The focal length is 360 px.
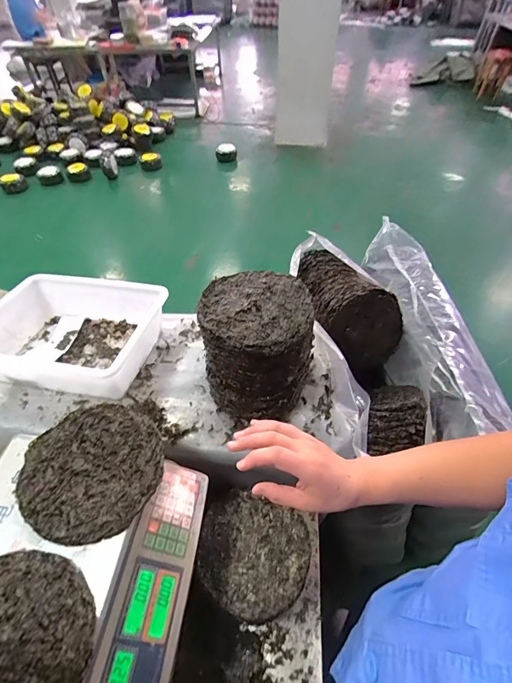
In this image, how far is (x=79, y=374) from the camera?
68.2cm

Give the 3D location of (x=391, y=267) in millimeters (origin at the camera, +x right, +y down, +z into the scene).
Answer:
(406, -221, 1072)

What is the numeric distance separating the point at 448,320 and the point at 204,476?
69.0 centimetres

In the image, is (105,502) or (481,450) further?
(105,502)

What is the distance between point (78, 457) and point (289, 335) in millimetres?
371

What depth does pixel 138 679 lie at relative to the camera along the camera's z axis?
43.3 cm

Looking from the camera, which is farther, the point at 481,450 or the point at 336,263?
the point at 336,263

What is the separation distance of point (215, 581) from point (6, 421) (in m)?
0.501

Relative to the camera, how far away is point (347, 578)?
3.961 ft

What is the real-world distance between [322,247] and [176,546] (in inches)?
35.68

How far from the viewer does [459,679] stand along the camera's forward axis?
8.12 inches

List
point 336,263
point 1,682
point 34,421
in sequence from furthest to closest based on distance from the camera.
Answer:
point 336,263 → point 34,421 → point 1,682

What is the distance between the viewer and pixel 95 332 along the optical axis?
87.5cm

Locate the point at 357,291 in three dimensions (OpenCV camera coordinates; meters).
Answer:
(0.238, -0.117, 0.839)

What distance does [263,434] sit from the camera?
40.9cm

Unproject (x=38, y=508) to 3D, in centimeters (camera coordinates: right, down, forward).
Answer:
(-29.2, 22.4, 48.1)

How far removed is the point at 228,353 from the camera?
0.596m

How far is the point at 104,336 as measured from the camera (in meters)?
0.861

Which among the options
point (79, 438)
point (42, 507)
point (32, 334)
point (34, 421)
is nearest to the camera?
point (42, 507)

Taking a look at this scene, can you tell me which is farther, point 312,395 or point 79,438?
point 312,395

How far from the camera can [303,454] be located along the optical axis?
391 mm

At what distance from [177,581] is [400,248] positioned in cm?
105.9

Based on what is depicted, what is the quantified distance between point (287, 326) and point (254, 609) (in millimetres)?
458
